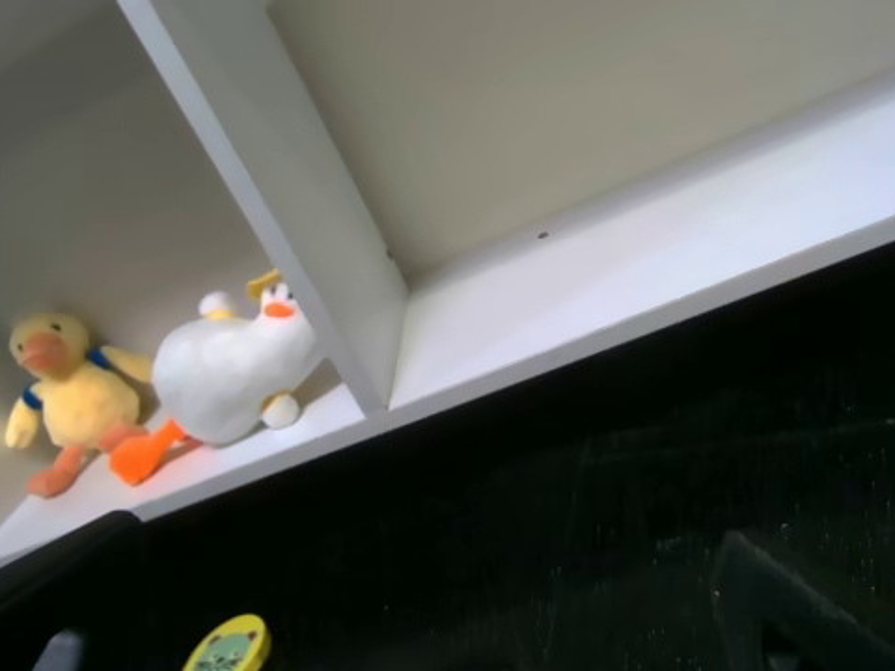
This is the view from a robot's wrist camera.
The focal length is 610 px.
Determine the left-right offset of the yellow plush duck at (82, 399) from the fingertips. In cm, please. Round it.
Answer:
Left: 27 cm
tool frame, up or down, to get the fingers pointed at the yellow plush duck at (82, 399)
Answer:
Down
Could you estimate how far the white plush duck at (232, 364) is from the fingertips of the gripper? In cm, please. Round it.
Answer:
Approximately 27 cm
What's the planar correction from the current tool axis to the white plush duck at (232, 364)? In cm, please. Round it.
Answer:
Left: 12 cm, down: 10 cm
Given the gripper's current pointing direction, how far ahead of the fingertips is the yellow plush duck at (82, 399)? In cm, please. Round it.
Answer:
Approximately 29 cm
